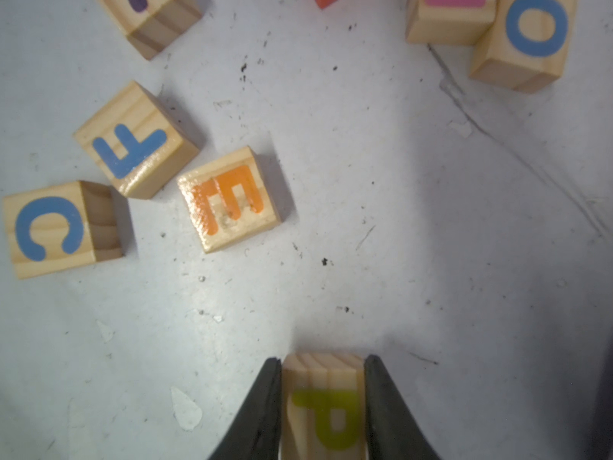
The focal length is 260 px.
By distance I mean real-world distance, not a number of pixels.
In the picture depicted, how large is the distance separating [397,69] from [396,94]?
0.010 m

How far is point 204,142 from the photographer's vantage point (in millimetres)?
113

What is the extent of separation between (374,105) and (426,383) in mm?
115

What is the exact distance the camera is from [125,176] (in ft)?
0.328

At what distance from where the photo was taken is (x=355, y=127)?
11.0cm

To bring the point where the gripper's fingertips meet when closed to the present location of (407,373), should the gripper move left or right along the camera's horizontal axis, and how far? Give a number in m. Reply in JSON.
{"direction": "right", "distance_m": 0.039}

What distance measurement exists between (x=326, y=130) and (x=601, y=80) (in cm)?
12.4

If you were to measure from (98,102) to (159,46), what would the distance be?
1.37 inches

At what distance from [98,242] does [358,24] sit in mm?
135

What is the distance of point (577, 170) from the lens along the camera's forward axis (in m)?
0.107

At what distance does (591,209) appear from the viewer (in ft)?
0.350

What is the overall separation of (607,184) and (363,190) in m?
0.108

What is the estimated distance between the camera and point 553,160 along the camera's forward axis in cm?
10.7

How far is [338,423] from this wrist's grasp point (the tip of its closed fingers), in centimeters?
1.7

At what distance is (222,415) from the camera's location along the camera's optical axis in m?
0.114

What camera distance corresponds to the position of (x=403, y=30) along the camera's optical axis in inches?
4.31

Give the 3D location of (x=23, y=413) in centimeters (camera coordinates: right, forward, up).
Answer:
(-11.9, 11.6, -7.2)

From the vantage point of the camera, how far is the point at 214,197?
0.100 meters

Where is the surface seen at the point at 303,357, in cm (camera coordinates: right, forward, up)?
(-0.1, 9.2, -4.2)

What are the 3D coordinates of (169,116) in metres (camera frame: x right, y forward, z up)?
(-0.055, 0.108, 0.043)

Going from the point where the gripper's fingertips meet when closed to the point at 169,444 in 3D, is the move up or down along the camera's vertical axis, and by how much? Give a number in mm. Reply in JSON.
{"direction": "down", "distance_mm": 36}

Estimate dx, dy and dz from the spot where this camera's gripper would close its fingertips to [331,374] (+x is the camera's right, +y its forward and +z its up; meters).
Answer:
(0.003, -0.013, 0.006)
